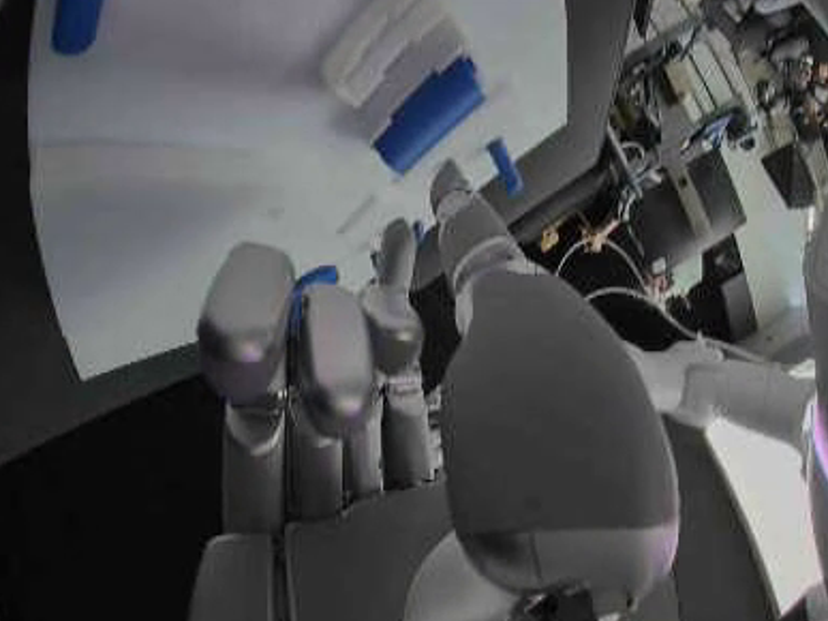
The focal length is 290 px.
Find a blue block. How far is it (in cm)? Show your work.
Position in the image: (428, 116)
Edge pixels: (381, 158), (475, 71)
Size in the image = sqrt((475 - 381)^2 + (158 - 71)^2) = 128 px
Real size ≈ 6.1 cm
Depth = focal length * real size / size in the image = 290 * 6.1 / 128 = 13.8 cm
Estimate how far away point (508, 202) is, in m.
0.502
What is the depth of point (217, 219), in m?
0.142
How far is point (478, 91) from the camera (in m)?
0.123
